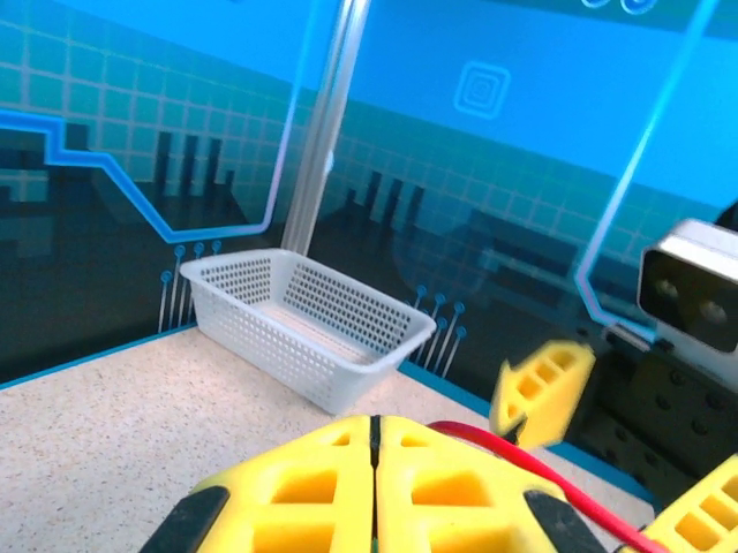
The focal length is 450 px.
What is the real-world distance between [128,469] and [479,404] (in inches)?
20.71

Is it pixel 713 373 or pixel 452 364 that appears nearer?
pixel 713 373

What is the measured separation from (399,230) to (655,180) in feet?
1.287

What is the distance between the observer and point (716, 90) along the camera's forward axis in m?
0.570

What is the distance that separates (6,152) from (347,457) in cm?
52.3

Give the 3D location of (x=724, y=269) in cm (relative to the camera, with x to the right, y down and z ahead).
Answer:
(12.7, -0.2, 15.9)

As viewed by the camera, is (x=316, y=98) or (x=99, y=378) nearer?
(x=99, y=378)

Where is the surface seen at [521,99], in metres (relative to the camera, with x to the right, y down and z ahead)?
(0.231, -0.266, 0.675)

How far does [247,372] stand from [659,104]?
67.8cm

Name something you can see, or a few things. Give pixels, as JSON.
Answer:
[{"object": "red cable", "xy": [507, 453]}]

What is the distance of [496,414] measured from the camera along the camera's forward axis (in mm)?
199

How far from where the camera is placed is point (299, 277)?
2.786 ft

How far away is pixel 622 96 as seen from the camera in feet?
2.020

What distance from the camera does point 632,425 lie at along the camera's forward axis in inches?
8.55

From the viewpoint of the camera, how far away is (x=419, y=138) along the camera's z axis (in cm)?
75.6

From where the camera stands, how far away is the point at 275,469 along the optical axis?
0.070 meters

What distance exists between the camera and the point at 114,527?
38.2 centimetres

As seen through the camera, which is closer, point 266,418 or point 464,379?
point 266,418
